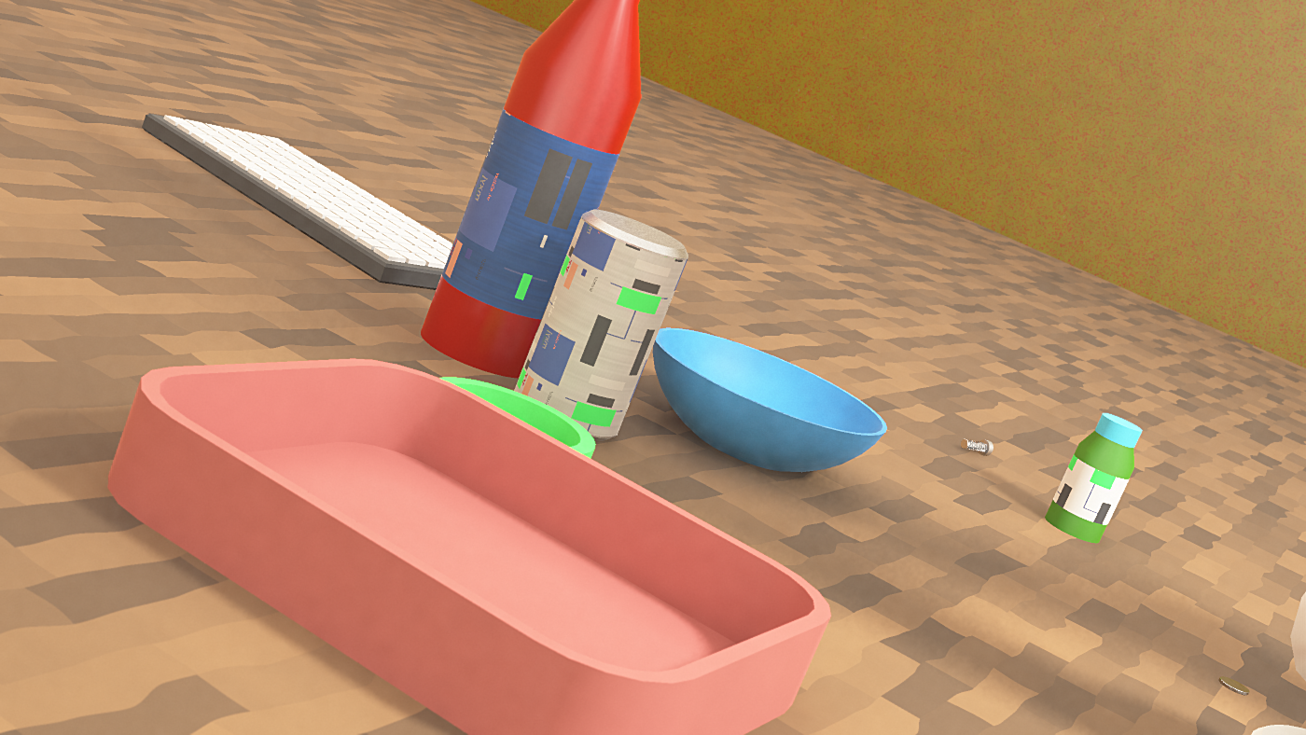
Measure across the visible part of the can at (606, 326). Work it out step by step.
Physical size: about 6.5 cm
Edges: (547, 303), (652, 345)
Size in pixels = sqrt((652 - 547)^2 + (345 - 303)^2) = 113 px
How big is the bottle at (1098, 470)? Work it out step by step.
Physical size: about 8.9 cm
Edges: (1069, 533), (1123, 420)
Size in pixels = sqrt((1123 - 1069)^2 + (533 - 420)^2) = 125 px
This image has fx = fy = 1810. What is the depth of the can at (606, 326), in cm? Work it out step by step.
Distance = focal length * physical size / size in pixels = 1810 * 6.5 / 113 = 104.1 cm
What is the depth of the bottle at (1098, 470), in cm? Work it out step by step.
Distance = focal length * physical size / size in pixels = 1810 * 8.9 / 125 = 128.9 cm
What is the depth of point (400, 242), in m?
1.281
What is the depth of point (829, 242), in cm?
236.7
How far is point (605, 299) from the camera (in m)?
1.020
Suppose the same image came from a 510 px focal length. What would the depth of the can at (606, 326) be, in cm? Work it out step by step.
Distance = focal length * physical size / size in pixels = 510 * 6.5 / 113 = 29.3 cm
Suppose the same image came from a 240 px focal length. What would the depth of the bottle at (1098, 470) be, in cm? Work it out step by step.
Distance = focal length * physical size / size in pixels = 240 * 8.9 / 125 = 17.1 cm
